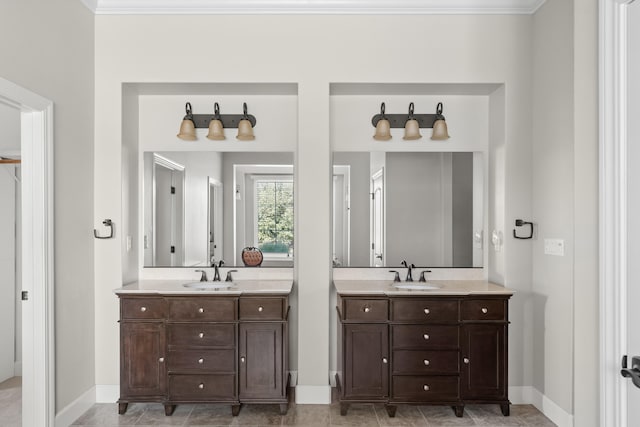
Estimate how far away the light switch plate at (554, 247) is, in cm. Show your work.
Edges: (543, 247), (564, 247)
Physical size ~ 13.9 cm
Size in pixels = 564 - 543 = 21 px
Focal length ~ 440 px
Distance = focal length * physical size / size in pixels = 440 * 13.9 / 21 = 291.2 cm
